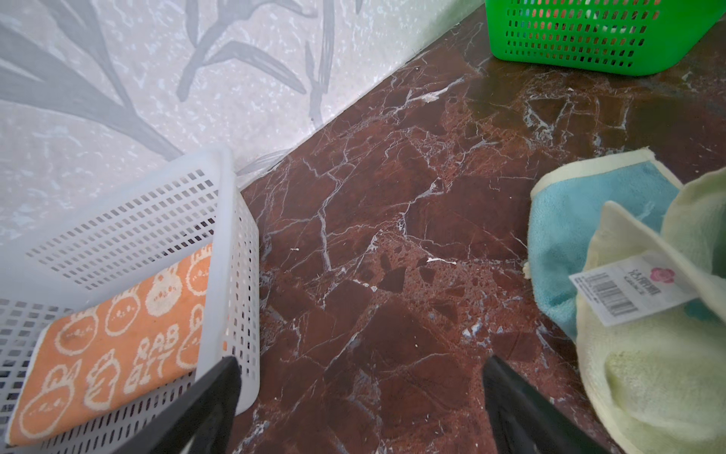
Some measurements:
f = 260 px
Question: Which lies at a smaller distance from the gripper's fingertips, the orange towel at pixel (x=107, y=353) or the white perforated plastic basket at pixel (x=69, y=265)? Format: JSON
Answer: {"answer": "orange towel"}

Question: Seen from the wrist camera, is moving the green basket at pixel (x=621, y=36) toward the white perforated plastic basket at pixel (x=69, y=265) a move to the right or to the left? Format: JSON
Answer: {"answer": "left"}

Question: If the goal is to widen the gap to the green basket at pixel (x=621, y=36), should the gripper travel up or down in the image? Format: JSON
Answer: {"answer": "down"}

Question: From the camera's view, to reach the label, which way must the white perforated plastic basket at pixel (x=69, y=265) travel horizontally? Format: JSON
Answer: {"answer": "right"}

